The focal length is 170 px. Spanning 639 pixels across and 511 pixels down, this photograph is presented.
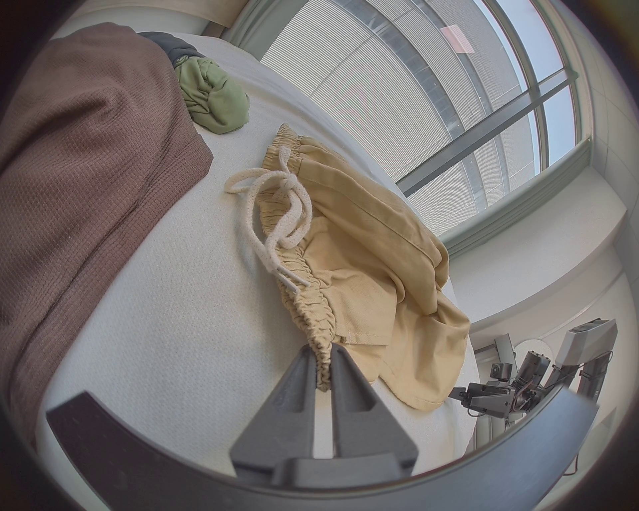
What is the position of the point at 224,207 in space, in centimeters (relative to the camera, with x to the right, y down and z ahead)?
(-6.9, -3.5, 11.5)

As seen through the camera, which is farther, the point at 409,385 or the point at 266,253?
the point at 409,385

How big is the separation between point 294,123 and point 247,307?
350 millimetres

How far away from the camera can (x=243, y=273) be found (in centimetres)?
10.3

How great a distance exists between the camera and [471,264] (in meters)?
1.497

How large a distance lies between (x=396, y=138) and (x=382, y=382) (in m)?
1.417

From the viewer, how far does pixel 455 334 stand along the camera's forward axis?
0.198 m

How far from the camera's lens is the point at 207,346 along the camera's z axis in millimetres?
69

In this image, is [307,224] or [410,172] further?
[410,172]

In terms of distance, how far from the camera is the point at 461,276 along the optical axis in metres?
1.553

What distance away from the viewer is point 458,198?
50.31 inches

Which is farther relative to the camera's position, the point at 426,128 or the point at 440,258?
the point at 426,128

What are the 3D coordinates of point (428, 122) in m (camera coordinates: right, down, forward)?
(0.778, -0.949, 0.909)

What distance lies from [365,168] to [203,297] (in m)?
0.608

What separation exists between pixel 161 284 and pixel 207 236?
0.041m

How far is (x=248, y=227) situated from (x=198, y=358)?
7.6 cm

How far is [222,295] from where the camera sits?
8.8 cm

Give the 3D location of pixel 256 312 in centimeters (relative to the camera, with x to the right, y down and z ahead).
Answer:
(-3.7, 3.4, 9.7)

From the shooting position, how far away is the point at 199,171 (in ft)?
0.353

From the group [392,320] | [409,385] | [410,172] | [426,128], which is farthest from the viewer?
[410,172]

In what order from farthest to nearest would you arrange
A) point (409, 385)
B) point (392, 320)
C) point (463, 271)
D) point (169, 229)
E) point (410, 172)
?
1. point (463, 271)
2. point (410, 172)
3. point (409, 385)
4. point (392, 320)
5. point (169, 229)

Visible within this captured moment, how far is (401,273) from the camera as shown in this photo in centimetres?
16.6

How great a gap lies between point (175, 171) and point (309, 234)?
0.366 feet
